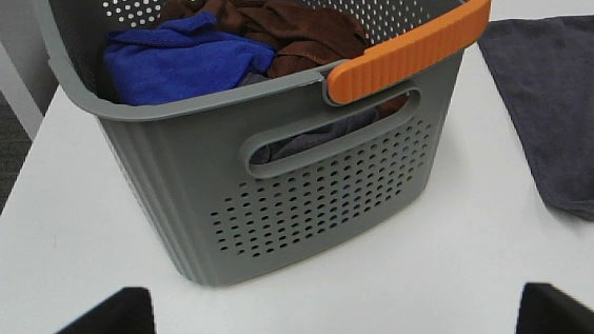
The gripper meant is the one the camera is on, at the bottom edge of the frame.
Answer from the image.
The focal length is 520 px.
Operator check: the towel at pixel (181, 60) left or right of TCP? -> Going by the photo, left.
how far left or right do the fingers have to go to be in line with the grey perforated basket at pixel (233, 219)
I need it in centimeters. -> From here, 6.2 cm to the left.
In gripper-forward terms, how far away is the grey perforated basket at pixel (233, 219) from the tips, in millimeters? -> Estimated 204 mm.
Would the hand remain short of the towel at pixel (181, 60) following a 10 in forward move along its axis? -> Yep.
